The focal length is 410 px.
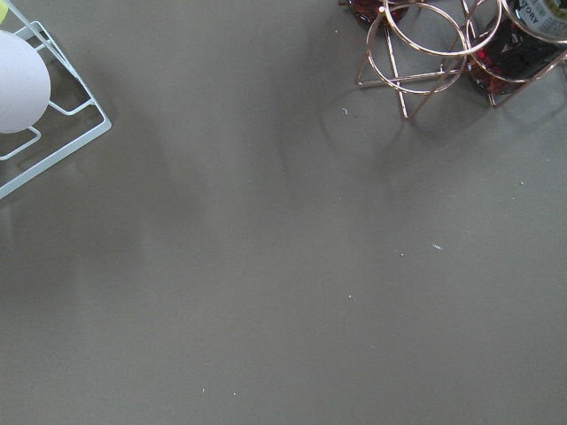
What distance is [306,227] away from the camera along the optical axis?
0.386m

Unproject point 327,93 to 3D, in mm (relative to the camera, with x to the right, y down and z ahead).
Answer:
(43, -121, 410)

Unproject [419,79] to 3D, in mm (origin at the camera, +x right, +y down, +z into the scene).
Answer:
(136, -136, 413)

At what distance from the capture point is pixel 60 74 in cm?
40.7

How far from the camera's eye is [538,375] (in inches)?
14.37

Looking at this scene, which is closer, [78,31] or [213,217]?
[213,217]

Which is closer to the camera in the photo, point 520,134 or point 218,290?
point 218,290

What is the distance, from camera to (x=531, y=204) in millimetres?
392

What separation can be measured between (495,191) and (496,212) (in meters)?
0.021

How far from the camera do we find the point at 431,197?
15.46 inches

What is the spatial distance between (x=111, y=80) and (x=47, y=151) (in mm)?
93

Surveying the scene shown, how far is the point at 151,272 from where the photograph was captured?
14.80 inches

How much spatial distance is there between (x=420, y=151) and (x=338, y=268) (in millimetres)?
140

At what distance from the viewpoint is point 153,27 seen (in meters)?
0.419

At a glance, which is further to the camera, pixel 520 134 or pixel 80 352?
pixel 520 134

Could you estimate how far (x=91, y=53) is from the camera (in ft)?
1.355

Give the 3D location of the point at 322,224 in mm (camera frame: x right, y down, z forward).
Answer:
(37, 9, 386)

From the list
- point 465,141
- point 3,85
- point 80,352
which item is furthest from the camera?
point 465,141

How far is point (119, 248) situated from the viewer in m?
0.379

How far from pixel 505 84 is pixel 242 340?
0.335 m

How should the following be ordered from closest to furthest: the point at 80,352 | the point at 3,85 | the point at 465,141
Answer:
1. the point at 3,85
2. the point at 80,352
3. the point at 465,141

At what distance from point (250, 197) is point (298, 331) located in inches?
5.16

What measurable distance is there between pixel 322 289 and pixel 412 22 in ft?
0.946
